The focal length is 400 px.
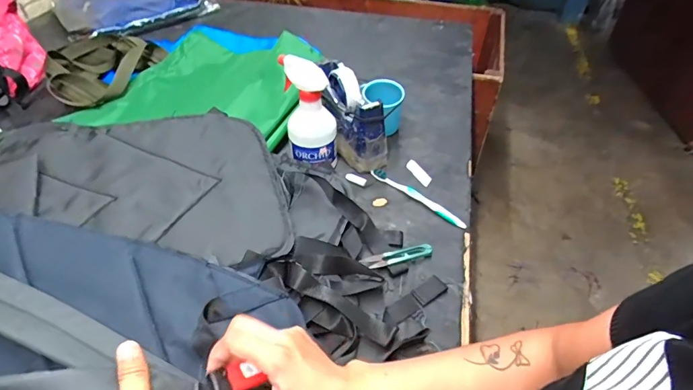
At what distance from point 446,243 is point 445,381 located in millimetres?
257

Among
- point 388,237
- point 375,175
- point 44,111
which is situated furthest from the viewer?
point 44,111

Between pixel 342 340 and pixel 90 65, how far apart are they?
2.749ft

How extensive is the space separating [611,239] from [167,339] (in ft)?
5.805

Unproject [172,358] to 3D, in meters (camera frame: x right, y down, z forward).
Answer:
(-0.179, 0.168, 0.409)

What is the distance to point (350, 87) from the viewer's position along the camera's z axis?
66.5cm

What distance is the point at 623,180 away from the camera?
6.054 feet

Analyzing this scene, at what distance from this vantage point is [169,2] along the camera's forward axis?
1.069 metres

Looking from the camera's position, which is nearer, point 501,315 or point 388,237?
point 388,237

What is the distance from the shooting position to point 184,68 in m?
0.864

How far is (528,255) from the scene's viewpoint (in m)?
1.549

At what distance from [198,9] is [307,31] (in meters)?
0.325

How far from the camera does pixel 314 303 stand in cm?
47.3

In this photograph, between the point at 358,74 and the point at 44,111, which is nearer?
the point at 44,111

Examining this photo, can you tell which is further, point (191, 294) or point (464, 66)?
point (464, 66)

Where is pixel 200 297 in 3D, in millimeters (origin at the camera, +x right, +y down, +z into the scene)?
(-160, 112, 435)

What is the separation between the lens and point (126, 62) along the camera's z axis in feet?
2.565

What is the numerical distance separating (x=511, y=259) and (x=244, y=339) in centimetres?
141.4

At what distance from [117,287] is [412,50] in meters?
0.849

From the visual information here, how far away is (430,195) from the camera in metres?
0.637

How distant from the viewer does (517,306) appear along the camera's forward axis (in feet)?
4.582

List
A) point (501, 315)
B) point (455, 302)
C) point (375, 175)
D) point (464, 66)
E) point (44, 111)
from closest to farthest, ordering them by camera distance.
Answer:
1. point (455, 302)
2. point (375, 175)
3. point (44, 111)
4. point (464, 66)
5. point (501, 315)

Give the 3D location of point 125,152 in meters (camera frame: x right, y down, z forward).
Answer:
(-0.316, -0.060, 0.569)
